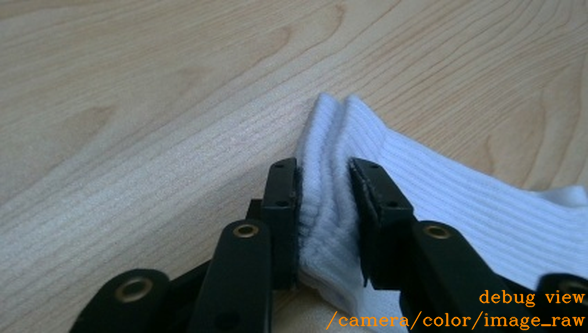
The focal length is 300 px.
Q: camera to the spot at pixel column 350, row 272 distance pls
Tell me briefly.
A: About 84 millimetres from the camera.
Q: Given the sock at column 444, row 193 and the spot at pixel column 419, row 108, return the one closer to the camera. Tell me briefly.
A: The sock at column 444, row 193.
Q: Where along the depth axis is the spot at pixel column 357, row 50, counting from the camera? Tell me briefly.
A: 145 millimetres.
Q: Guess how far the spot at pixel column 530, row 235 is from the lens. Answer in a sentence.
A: I'd say 107 millimetres.
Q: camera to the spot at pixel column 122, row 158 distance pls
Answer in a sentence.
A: That's 104 millimetres.
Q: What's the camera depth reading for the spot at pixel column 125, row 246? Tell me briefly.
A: 96 millimetres or so.
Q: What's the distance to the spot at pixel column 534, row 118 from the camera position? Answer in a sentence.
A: The depth is 156 millimetres.
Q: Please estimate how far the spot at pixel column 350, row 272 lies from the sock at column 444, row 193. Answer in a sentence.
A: I get 48 millimetres.
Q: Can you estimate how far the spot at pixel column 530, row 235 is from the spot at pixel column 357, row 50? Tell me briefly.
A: approx 104 millimetres
